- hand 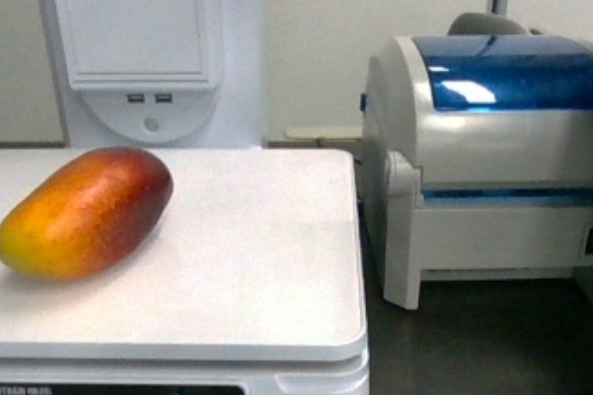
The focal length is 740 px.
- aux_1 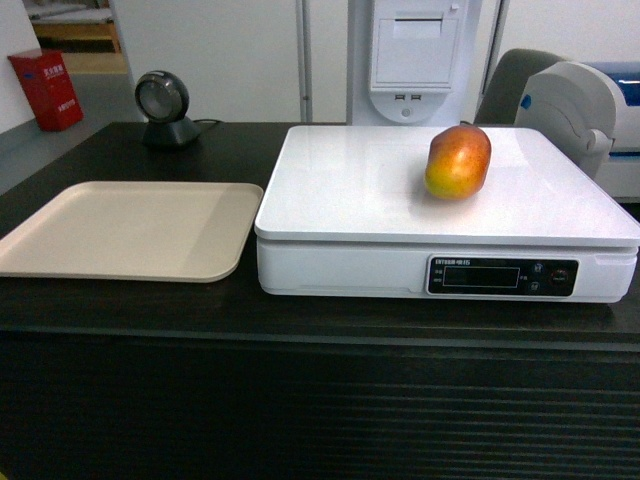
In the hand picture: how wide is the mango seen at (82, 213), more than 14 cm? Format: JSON {"value": false}
